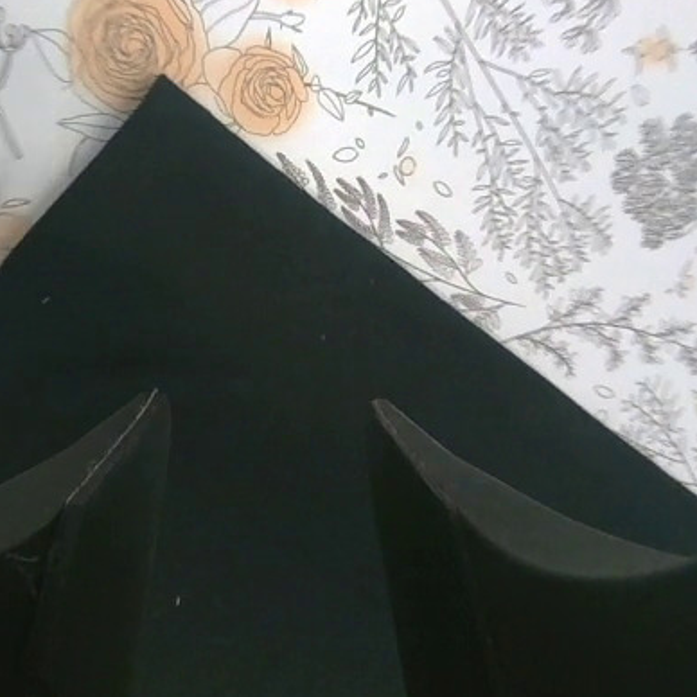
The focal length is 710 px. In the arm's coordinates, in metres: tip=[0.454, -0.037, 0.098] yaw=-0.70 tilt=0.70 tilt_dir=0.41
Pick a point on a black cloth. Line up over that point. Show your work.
Black cloth: pixel (184, 270)
Spot straight below the gripper: (173, 318)
Gap right in the picture ≈ 0.004 m
Gap up in the picture ≈ 0.015 m
Picture right, in the arm's axes = (cos(yaw), sin(yaw)) = (cos(-0.70), sin(-0.70)) = (0.765, -0.644)
Picture up, in the arm's axes = (-sin(yaw), cos(yaw)) = (0.644, 0.765)
Move = gap right × picture right + gap up × picture up = 0.004 × (0.765, -0.644) + 0.015 × (0.644, 0.765) = (0.013, 0.009) m
Goal = tip + move = (0.454, -0.037) + (0.013, 0.009) = (0.467, -0.028) m
Length of the move = √(0.013² + 0.009²) = 0.016 m
Already lined up (within 0.02 m)? 0.016 < 0.02, so yes
